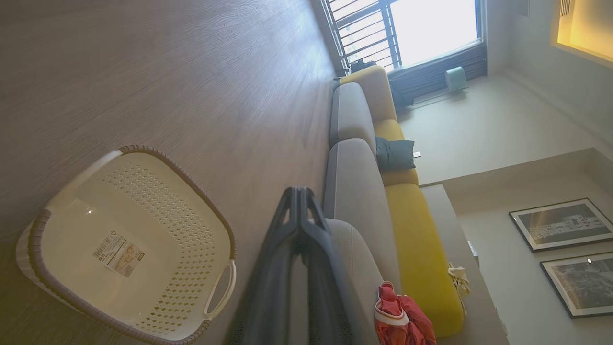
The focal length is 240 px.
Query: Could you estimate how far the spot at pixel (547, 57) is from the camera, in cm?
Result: 245 cm
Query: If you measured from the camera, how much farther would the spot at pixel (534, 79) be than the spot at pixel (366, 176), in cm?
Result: 123 cm
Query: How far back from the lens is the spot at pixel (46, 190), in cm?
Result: 35 cm
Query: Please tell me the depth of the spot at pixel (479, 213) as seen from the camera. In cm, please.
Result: 218 cm
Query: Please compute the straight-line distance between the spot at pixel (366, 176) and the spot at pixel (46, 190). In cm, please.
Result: 138 cm
